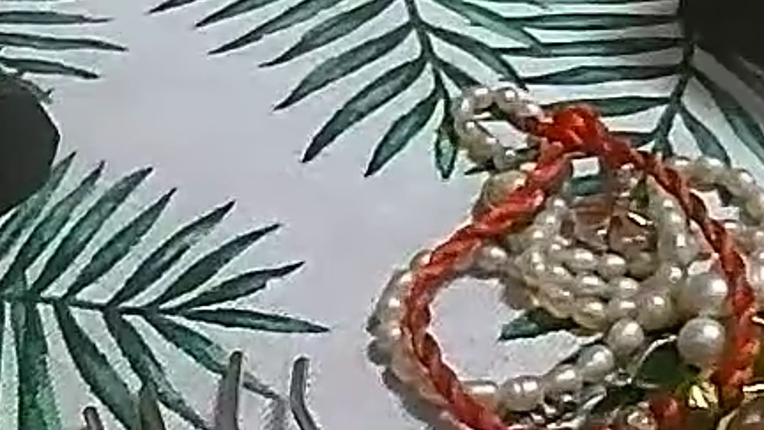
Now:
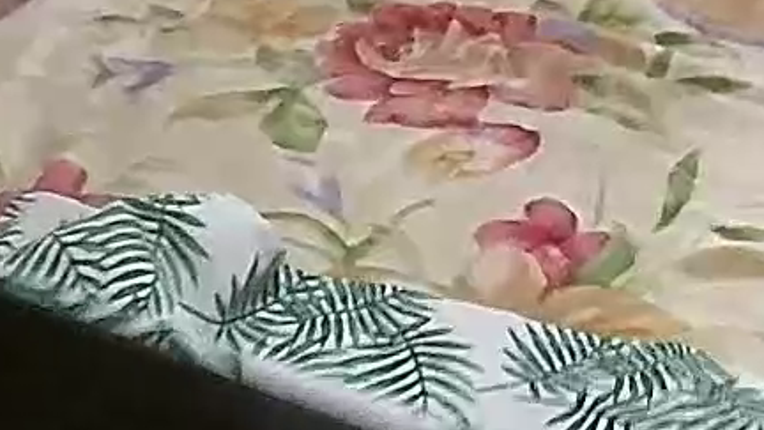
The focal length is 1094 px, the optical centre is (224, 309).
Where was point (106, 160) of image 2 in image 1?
out of view
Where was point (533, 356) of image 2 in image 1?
out of view
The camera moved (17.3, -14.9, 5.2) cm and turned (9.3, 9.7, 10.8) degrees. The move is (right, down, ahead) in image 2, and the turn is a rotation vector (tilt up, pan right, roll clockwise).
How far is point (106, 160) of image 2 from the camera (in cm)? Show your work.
Match in image 1: out of view, so can't triangulate
Depth by eye ≈ 91.4 cm
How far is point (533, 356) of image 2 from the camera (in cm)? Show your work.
Match in image 1: out of view, so can't triangulate
Depth by eye ≈ 67.1 cm
